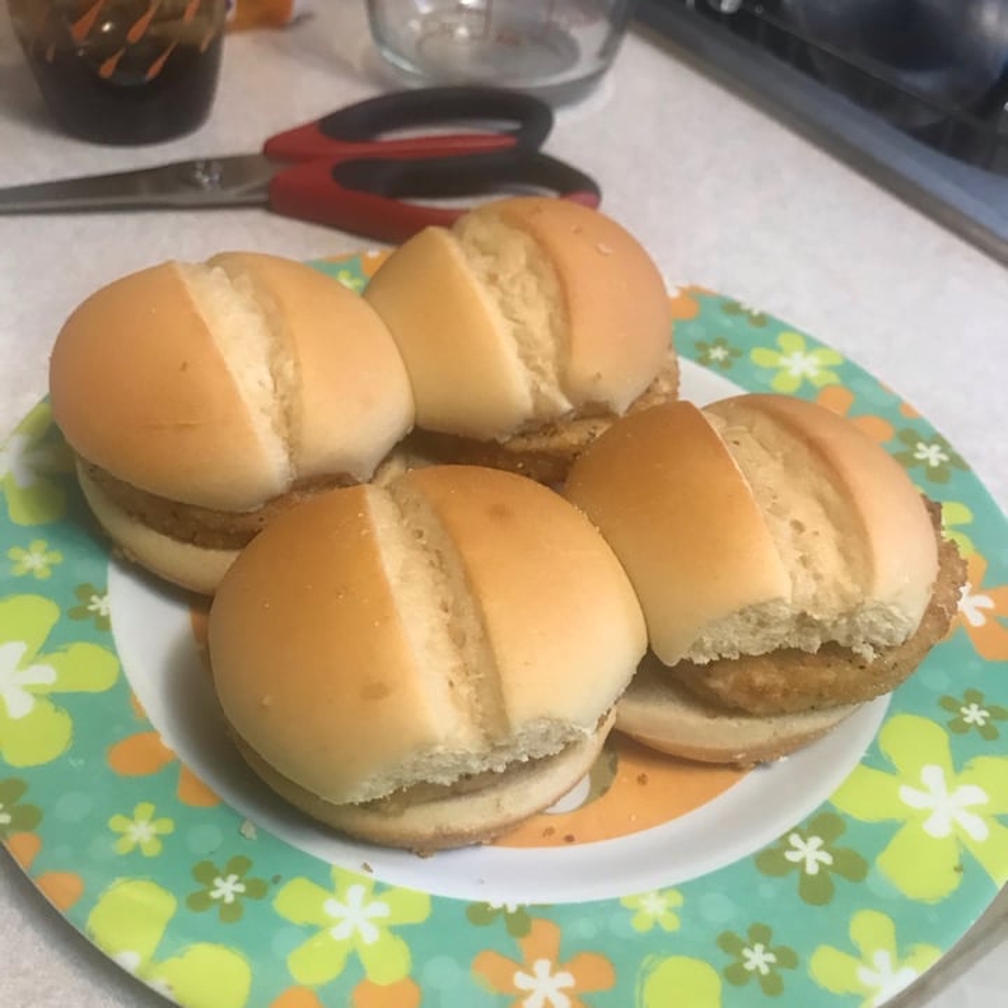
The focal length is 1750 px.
> If you stretched a string from the bottom bun at pixel (448, 804) straight to pixel (686, 675), how long would it be?
2.1 in
> Roughly how far is the red scissor handle at pixel (419, 178) from the slider sandwich at pixel (423, 655) in the actual scene?
8.2 in
> Camera distance of the bottom bun at pixel (448, 804)?
12.4 in
> Is the red scissor handle at pixel (419, 178) nearer to the point the photo was taken from than pixel (842, 441)? Return a boolean.
false
> Work out how far pixel (667, 496) is from the camera's viewpoint.
13.1 in
